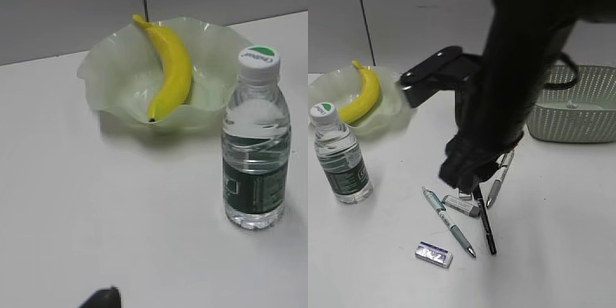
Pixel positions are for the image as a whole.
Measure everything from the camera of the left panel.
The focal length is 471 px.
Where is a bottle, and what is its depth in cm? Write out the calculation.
Location: (255, 146)
Opposite edges: (221, 137), (291, 137)
Span in the image = 291 - 221 = 70 px
Physical span ≈ 5.7 cm
Distance = focal length · physical span / span in the image = 471 · 5.7 / 70 = 38.4 cm
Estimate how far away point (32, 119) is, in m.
0.586
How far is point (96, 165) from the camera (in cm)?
52.4
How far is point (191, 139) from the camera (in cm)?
54.8
